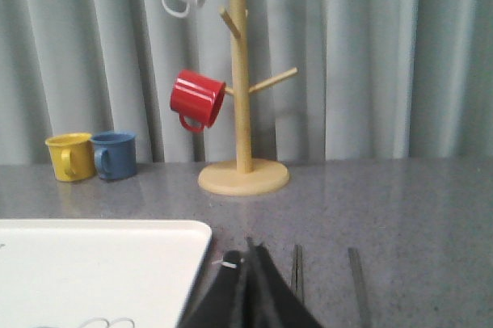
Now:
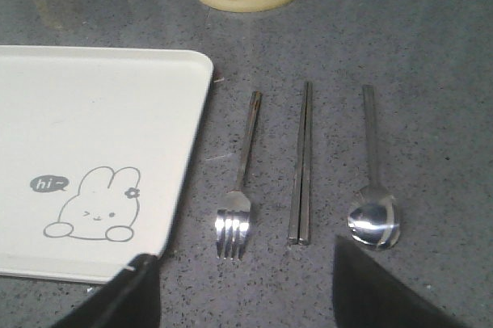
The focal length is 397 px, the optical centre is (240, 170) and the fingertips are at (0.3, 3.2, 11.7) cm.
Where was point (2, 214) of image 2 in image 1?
out of view
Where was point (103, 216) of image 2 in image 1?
out of view
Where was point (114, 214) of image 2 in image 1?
out of view
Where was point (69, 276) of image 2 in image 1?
out of view
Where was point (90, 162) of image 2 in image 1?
[87, 315]
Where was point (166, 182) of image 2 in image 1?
out of view
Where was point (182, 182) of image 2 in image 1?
out of view
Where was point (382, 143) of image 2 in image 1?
[371, 296]
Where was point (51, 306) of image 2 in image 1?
out of view
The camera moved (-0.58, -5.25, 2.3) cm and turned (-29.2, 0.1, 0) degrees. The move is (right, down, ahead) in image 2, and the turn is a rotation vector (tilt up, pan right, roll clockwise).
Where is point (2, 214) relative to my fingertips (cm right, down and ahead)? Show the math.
In image 1: out of view, so can't triangulate
Estimated depth: about 30.8 cm
Right of the camera: about -18.3 cm
Down from the camera: about 3.4 cm
Offset = (right, down, depth) - fingertips = (-18.3, 3.4, 30.8) - (0.3, 3.2, 11.7) = (-18.6, 0.2, 19.1) cm
Would closing now pinch that exact spot? no
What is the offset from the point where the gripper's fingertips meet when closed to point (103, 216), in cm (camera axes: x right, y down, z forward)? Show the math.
In image 1: out of view, so can't triangulate
Estimated depth: about 30.1 cm
Right of the camera = (x - centre x) * depth / focal length = (103 - 240) * 30.1 / 397 = -10.4 cm
Down from the camera = (y - centre y) * depth / focal length = (216 - 170) * 30.1 / 397 = 3.5 cm
Offset = (right, down, depth) - fingertips = (-10.4, 3.5, 30.1) - (0.3, 3.2, 11.7) = (-10.7, 0.3, 18.4) cm
Would closing now pinch that exact spot? no
